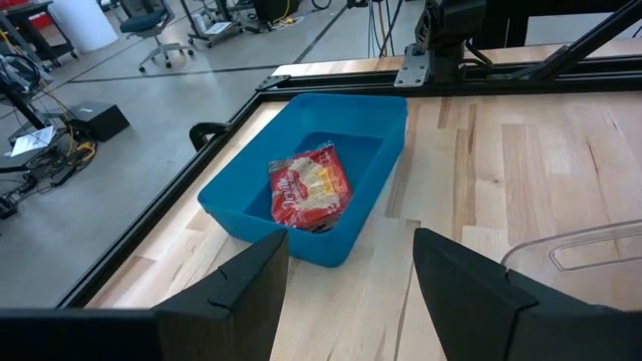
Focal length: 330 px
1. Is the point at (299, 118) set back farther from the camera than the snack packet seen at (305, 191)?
Yes
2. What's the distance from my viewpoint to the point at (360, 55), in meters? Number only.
2.91
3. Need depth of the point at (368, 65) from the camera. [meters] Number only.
0.68
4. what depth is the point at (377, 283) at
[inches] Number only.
13
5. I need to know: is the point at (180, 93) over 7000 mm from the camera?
No
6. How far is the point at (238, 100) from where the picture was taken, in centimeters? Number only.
279
